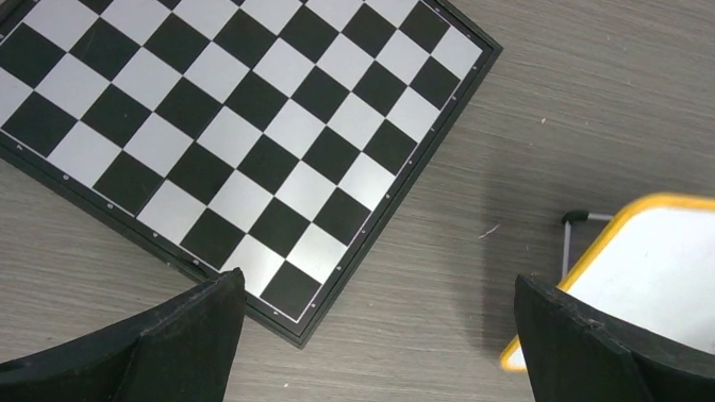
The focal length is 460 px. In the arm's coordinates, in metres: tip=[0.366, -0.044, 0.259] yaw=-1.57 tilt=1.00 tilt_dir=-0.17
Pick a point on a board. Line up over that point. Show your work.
Board: pixel (228, 102)
Spot straight below the gripper: (310, 280)
Offset right in the image ≈ -0.065 m
Offset up in the image ≈ 0.137 m
Image right, in the arm's axes = (cos(yaw), sin(yaw)) = (cos(-1.57), sin(-1.57)) = (0.001, -1.000)
Image up, in the arm's axes = (-sin(yaw), cos(yaw)) = (1.000, 0.001)
Move = offset right × image right + offset up × image up = -0.065 × (0.001, -1.000) + 0.137 × (1.000, 0.001) = (0.137, 0.065) m
Target = tip + move = (0.366, -0.044) + (0.137, 0.065) = (0.503, 0.021) m
Distance to move = √(0.137² + 0.065²) = 0.152 m
Lined up before moving (within 0.02 m)? 0.152 ≥ 0.02, so no
